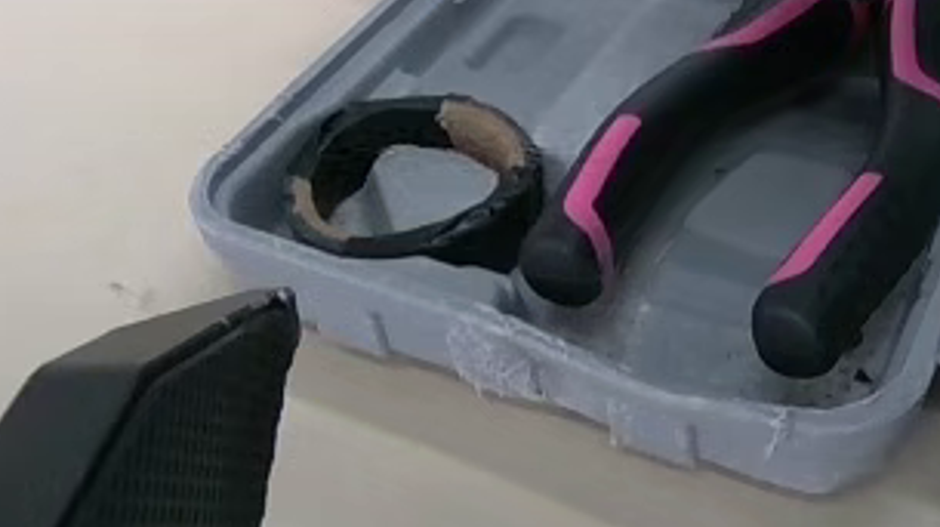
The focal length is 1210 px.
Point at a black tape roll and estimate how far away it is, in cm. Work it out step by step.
Pixel: (331, 164)
Edge pixels: (288, 166), (540, 188)
Size in the image = sqrt((540 - 288)**2 + (188 - 166)**2) = 253 px
Physical size ~ 4.4 cm
Depth = focal length * physical size / size in the image = 1210 * 4.4 / 253 = 21.0 cm
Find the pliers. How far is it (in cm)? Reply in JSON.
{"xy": [935, 32], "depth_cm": 20.7}
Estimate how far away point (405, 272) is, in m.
0.18
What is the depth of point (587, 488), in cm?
17.6
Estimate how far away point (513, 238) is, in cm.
19.3
